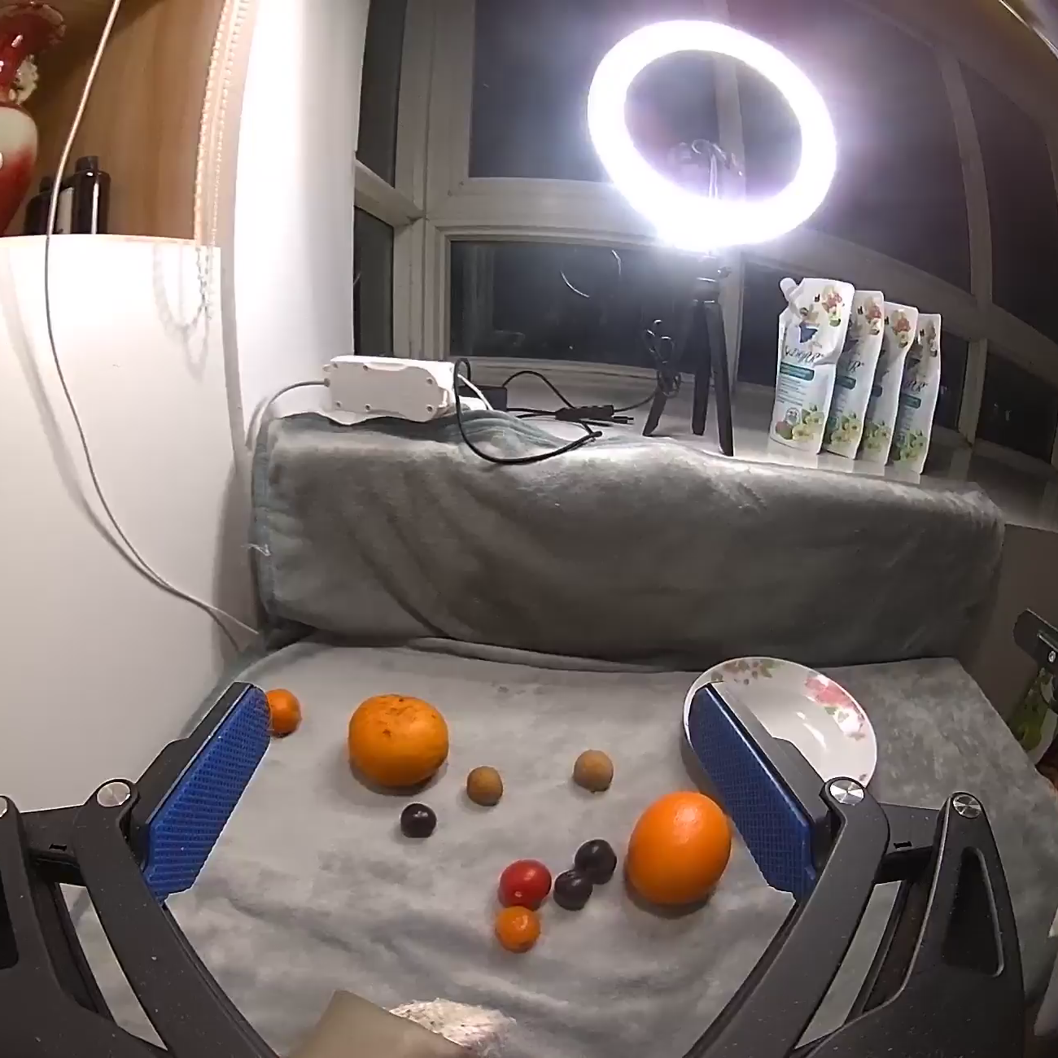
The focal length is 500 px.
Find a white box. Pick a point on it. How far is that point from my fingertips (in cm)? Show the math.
Where the fingertips would meet: at (478, 670), depth ~ 13.1 cm
White box: at (389, 389), depth ~ 42.8 cm
Ahead = object depth - fingertip depth = 42.8 - 13.1 = 29.7 cm
Right of the fingertips ~ -8.0 cm
Down from the fingertips ~ -17.0 cm
Distance = sqrt(ahead**2 + right**2 + down**2) = sqrt(29.7**2 + (-8.0)**2 + (-17.0)**2) = 35.1 cm
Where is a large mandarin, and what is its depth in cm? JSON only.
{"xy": [399, 739], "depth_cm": 31.3}
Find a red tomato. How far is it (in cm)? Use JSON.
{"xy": [525, 884], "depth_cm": 23.6}
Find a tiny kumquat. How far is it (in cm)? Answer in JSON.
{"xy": [517, 929], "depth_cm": 21.1}
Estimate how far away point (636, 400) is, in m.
1.045
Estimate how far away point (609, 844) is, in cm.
26.8
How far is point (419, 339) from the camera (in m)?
1.062
